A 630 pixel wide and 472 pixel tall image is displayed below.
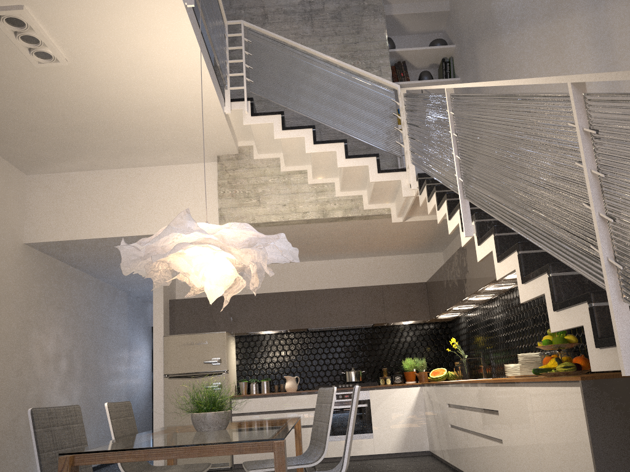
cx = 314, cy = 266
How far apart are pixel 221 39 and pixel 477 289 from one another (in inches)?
132

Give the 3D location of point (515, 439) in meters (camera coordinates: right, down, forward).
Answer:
(1.34, 1.17, 3.66)

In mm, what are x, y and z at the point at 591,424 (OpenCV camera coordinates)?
(1330, 763, 2619)

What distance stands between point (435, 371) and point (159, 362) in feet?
12.0

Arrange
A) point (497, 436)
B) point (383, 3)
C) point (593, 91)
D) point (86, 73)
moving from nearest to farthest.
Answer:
1. point (593, 91)
2. point (497, 436)
3. point (86, 73)
4. point (383, 3)

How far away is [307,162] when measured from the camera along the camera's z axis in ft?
19.7

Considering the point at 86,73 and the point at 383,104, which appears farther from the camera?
the point at 383,104

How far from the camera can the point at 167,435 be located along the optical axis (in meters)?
3.08

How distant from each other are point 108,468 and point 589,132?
7.84 m

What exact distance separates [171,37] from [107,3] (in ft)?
1.68

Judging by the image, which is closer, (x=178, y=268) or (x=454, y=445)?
(x=178, y=268)

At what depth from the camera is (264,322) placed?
24.4 ft

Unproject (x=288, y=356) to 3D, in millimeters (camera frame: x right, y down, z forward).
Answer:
(-368, 1279, 7666)

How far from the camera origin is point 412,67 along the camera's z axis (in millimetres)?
6958

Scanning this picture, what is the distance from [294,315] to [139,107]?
3.50 metres

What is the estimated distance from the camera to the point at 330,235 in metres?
6.69

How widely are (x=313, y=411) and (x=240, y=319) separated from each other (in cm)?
159

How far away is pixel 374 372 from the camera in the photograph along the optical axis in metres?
7.60

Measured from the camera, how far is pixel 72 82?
4552 millimetres

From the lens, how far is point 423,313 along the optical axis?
7.43 metres

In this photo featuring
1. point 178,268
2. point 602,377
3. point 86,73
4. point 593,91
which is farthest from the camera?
point 86,73

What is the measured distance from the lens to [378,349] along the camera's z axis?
7.67 meters

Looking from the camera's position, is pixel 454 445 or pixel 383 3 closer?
pixel 454 445
